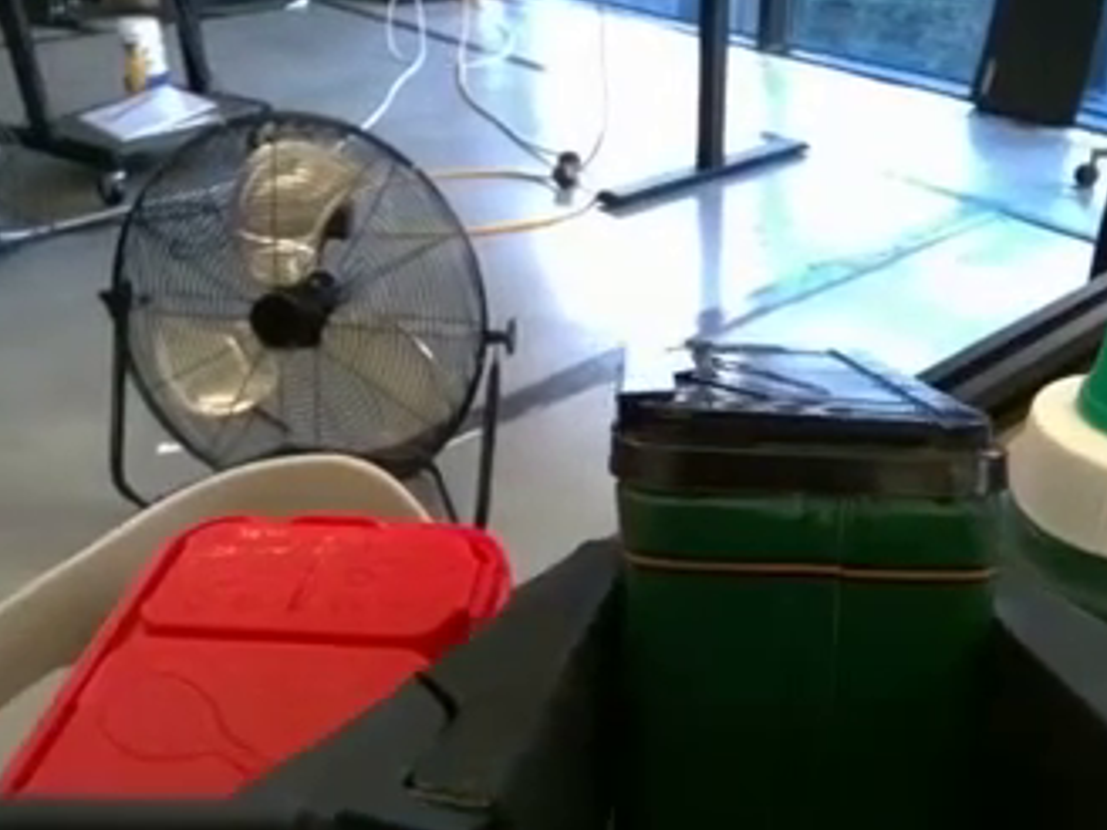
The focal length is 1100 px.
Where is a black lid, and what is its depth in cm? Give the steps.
Pixel: (774, 420)
Endpoints: (620, 414), (988, 424)
Size in pixels = √((988 - 620)² + (424 - 414)²) = 368 px
True size ≈ 2.9 cm
Distance = focal length × true size / size in pixels = 1100 × 2.9 / 368 = 8.7 cm
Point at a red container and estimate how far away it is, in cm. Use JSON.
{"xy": [278, 622], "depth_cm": 13.0}
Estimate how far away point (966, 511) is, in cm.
8.3
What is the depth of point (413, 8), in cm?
459.0
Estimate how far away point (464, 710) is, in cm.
7.0
